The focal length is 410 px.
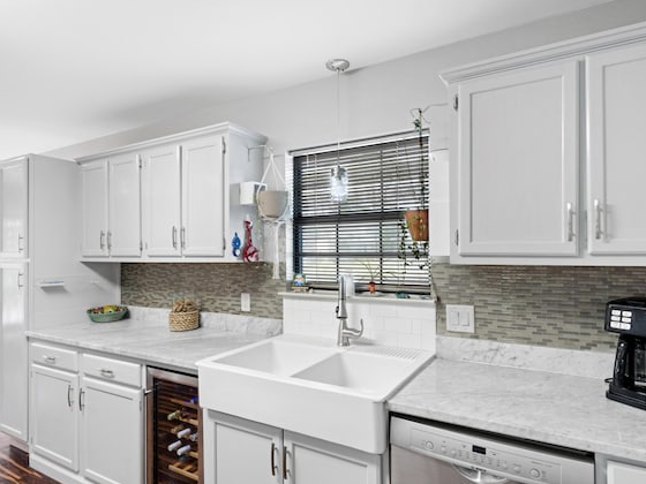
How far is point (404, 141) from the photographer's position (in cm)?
224

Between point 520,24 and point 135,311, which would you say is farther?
point 135,311

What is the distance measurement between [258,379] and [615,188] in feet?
4.97

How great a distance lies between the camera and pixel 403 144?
225 centimetres

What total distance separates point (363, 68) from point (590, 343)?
5.85ft

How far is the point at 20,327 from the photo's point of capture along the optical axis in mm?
2984

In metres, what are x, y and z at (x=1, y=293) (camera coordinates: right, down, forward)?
(-2.38, 0.38, 3.14)

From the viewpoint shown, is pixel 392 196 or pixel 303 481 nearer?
pixel 303 481

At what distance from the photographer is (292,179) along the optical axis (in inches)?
104

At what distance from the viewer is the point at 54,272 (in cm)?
308

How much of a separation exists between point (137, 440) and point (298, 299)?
1.14 meters

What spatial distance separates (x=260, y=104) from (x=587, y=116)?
1.92 m

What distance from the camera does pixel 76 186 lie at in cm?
323

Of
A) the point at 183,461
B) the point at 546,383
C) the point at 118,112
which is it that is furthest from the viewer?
the point at 118,112

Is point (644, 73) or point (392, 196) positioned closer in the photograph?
point (644, 73)

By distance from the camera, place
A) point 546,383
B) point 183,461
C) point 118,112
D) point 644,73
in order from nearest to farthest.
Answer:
point 644,73 → point 546,383 → point 183,461 → point 118,112

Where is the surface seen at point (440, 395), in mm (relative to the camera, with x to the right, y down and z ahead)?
(434, 569, 1492)

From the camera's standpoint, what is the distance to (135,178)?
2.87 m

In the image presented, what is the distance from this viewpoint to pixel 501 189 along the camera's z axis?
1.59 m

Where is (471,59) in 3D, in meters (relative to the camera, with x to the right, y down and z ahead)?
(0.73, -0.90, 1.98)

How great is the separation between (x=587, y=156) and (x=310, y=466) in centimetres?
156

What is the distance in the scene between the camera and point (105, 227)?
3.05 metres

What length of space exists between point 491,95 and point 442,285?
91cm
